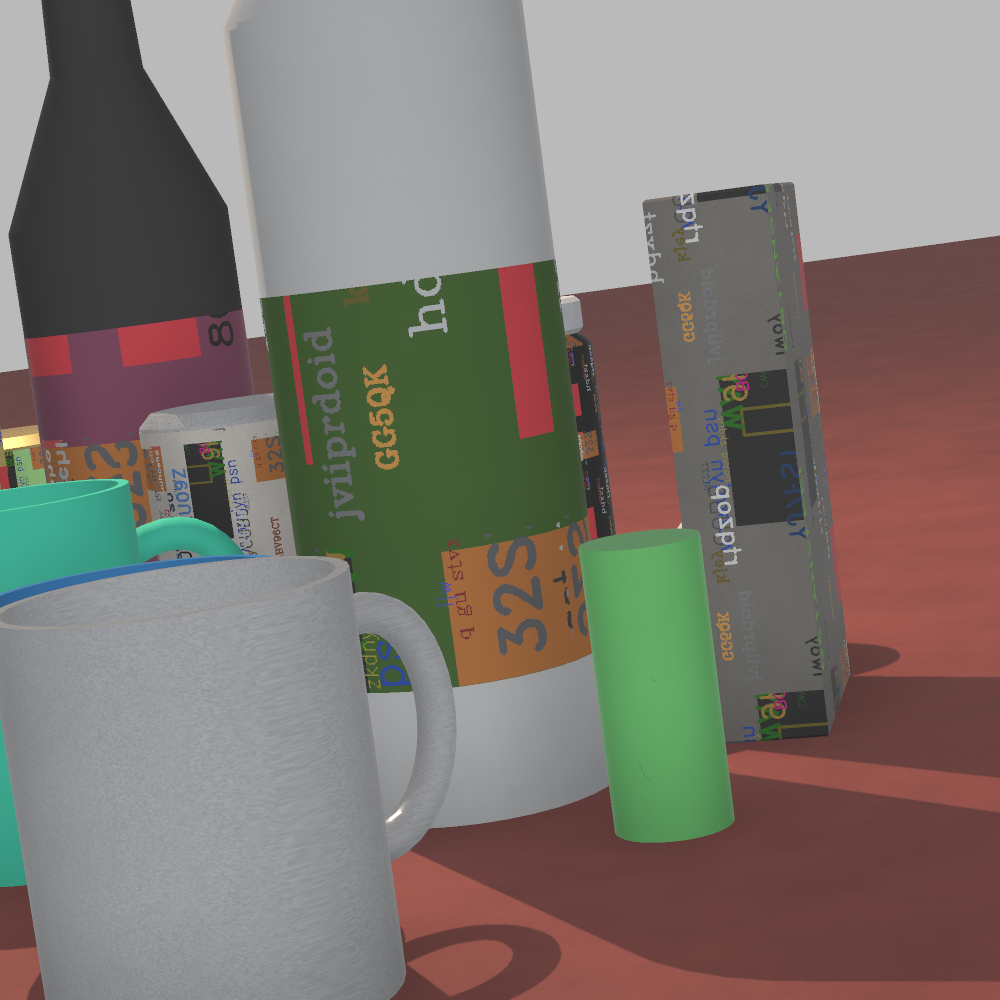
depth to the mug at (215,781) (cm): 47.3
Euclidean the box at (751,452)–the mug at (215,781) (cm): 26.2
nearest to cam (the cylinder at (657,685)|the box at (751,452)): cylinder
the cylinder at (657,685) distance from pixel (756,261) (cm): 14.9
closer: pixel (168,286) or pixel (538,992): pixel (538,992)
measured depth of pixel (68,575) (cm): 63.9
